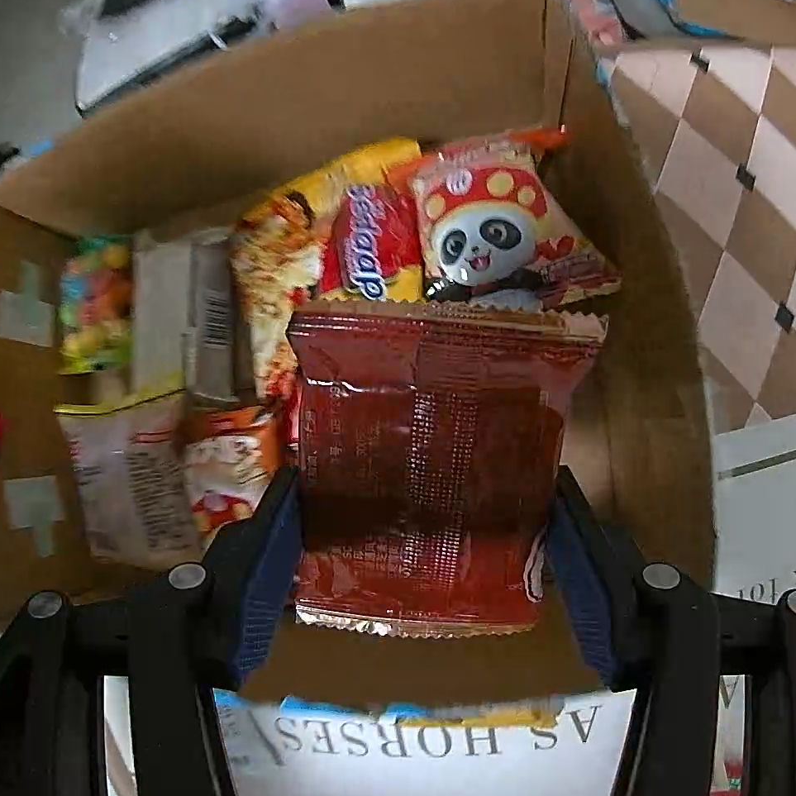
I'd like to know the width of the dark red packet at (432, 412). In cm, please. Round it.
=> Approx. 5 centimetres
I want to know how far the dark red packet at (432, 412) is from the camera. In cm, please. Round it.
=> Approx. 10 centimetres
